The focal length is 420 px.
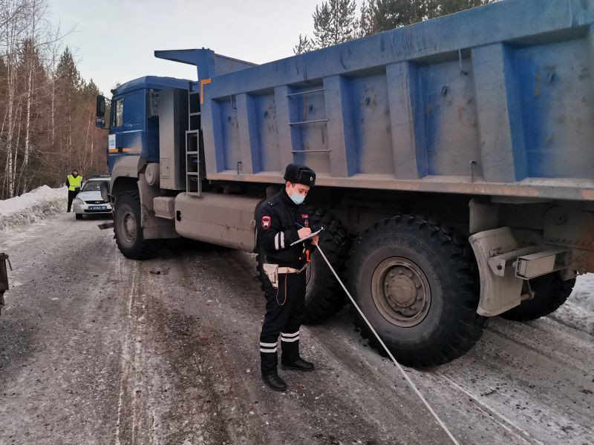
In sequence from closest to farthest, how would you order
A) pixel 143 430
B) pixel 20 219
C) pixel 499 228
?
1. pixel 143 430
2. pixel 499 228
3. pixel 20 219

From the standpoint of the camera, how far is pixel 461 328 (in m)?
3.15

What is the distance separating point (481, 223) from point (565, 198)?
2.31 feet

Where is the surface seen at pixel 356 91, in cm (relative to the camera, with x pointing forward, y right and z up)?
(377, 54, 119)

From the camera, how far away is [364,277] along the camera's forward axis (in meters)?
3.80

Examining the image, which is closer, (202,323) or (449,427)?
(449,427)

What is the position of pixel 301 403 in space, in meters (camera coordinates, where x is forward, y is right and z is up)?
(3.04, 0.04, -1.32)

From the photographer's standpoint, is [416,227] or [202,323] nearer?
[416,227]

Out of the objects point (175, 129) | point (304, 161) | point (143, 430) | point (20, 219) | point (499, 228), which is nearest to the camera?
point (143, 430)

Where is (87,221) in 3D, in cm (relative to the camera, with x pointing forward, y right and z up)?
(1369, -688, 4)

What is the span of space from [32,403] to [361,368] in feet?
8.29

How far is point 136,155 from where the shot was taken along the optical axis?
292 inches

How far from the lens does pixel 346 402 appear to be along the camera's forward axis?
9.98 feet

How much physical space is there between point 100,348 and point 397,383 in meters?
2.72

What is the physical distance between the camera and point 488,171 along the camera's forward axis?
294 centimetres

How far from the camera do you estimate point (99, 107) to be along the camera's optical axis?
304 inches

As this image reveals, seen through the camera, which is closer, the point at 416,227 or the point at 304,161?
the point at 416,227

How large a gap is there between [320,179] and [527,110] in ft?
6.29

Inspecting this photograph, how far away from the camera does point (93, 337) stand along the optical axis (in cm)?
417

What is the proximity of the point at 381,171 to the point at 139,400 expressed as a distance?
267 centimetres

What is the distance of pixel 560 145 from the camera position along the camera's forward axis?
2.66 meters

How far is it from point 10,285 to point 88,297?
4.56 feet

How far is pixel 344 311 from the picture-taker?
196 inches
